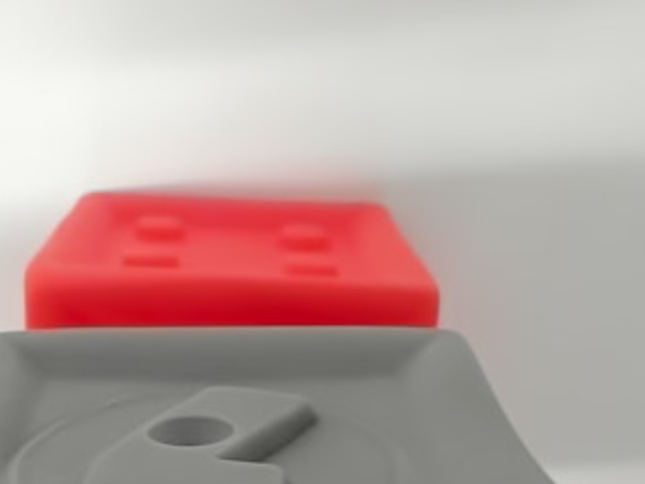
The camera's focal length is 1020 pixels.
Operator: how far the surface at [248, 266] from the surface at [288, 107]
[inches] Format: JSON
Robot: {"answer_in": 1.8}
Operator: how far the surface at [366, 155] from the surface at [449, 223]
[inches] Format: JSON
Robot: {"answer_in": 0.8}
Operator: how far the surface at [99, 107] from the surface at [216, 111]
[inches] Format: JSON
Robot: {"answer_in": 0.8}
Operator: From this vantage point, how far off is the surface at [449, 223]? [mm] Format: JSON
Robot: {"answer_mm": 185}
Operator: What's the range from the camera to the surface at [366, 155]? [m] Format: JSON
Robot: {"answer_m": 0.181}
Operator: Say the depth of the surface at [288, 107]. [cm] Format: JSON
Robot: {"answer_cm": 17.8}
